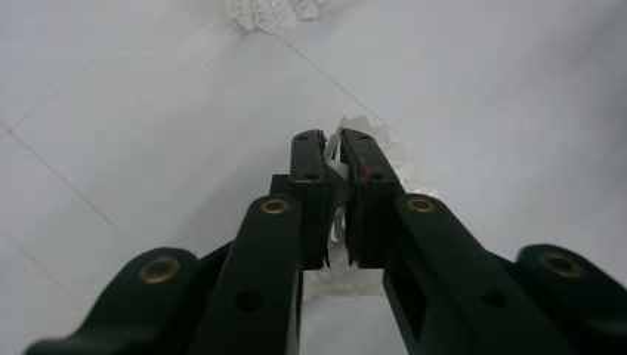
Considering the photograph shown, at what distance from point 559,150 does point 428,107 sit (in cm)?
7.2

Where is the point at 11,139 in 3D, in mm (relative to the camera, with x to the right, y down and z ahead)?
(-137, -17, 144)

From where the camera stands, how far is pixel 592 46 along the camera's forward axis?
7.04 inches

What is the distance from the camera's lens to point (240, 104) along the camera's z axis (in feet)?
0.51

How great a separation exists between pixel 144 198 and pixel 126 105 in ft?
0.15

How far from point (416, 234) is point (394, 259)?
0.02 metres

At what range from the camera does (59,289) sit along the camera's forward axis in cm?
13.2

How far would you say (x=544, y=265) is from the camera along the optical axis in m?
0.06

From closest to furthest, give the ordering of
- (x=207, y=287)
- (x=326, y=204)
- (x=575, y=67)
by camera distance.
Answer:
1. (x=207, y=287)
2. (x=326, y=204)
3. (x=575, y=67)

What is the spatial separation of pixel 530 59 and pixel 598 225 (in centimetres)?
9.3

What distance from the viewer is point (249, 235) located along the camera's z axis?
0.07 metres

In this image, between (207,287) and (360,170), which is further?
(360,170)

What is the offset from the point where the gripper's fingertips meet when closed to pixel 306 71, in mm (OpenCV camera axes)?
(-8, -49, 56)

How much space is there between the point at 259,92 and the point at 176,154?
0.05 metres

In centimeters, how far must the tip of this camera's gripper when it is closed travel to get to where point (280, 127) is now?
5.6

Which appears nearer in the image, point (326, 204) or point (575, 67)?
point (326, 204)

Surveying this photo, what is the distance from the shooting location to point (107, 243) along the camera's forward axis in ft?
0.45

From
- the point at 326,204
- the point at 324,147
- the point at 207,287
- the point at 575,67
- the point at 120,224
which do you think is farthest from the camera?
the point at 575,67

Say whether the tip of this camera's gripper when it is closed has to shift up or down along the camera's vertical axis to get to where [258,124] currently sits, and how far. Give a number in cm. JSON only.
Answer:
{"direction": "up", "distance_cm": 2.1}

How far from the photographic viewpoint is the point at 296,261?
0.06 metres

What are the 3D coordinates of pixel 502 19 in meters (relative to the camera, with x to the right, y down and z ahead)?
(0.105, -0.089, 0.179)

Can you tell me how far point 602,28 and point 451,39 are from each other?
9.0 cm

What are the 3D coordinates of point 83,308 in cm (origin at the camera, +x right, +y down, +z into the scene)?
(-9.5, 5.4, 13.1)

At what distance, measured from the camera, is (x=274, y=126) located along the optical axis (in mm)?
155

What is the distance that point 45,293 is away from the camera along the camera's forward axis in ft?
0.43

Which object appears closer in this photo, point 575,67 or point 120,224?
point 120,224

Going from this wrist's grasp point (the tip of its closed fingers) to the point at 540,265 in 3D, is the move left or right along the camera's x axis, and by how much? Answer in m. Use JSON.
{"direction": "right", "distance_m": 0.040}
